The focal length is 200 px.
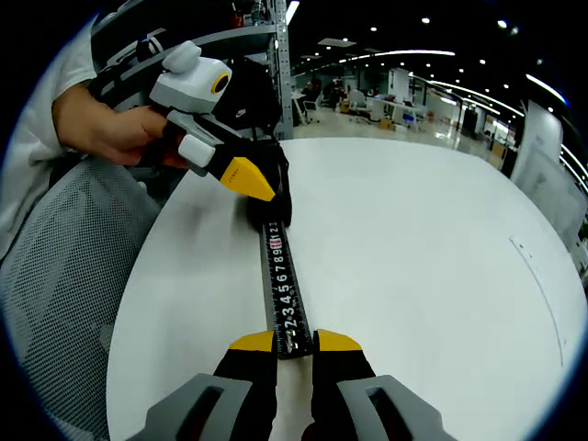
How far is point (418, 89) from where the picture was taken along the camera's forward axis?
352.7 cm

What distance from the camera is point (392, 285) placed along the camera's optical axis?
0.167 meters

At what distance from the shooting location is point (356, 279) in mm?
175

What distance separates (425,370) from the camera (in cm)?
9.9

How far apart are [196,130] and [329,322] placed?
0.198 metres

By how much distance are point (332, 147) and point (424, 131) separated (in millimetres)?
4672

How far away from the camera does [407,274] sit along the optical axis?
0.174 m

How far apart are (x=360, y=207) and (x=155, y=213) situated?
1.107ft

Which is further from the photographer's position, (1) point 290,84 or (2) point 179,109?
(1) point 290,84

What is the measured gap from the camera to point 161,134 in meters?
0.131

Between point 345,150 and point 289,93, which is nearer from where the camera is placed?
point 345,150

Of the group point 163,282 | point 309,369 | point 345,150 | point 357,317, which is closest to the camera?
point 309,369

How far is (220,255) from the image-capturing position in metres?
0.204

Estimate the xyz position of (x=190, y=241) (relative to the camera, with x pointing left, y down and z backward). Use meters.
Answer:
(0.137, 0.011, -0.224)

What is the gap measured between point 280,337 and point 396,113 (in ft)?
16.256

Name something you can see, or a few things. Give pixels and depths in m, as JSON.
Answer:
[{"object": "numbered steel blade", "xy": [282, 292], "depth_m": 0.129}]

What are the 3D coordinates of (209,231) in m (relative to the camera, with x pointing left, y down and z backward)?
(0.113, -0.001, -0.235)

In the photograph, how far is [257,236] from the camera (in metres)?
0.225
